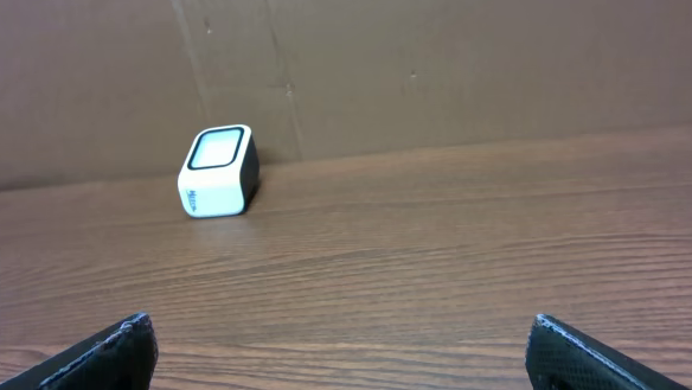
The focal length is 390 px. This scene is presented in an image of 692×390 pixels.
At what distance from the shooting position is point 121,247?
49.8cm

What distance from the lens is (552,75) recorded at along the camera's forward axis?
54.6cm

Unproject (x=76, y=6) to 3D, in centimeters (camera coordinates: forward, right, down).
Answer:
(58.5, -42.1, -29.4)

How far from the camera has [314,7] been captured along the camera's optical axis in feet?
1.783

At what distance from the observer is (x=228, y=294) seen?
38.4cm

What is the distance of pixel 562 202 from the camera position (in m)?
0.439

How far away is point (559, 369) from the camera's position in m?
0.082

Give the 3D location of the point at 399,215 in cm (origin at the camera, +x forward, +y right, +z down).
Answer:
(46.4, 6.5, 2.4)

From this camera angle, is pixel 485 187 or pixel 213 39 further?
pixel 213 39

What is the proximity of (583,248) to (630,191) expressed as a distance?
0.129m

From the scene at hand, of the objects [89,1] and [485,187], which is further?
[89,1]

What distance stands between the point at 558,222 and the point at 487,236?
78 millimetres

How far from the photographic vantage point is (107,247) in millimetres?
504

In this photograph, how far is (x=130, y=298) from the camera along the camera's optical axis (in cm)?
40.1

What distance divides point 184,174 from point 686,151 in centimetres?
65.6

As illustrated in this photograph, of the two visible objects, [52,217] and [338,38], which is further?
[52,217]

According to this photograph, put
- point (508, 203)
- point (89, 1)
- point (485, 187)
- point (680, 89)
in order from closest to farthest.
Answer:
point (508, 203)
point (485, 187)
point (680, 89)
point (89, 1)

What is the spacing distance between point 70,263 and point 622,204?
0.657 meters

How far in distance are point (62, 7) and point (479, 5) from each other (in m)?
0.631

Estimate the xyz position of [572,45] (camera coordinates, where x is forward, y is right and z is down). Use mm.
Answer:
(526, 310, -204)

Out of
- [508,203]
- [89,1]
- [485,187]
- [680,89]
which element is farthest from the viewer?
[89,1]

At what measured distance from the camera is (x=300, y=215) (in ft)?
1.638

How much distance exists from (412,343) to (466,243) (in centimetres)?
13.7
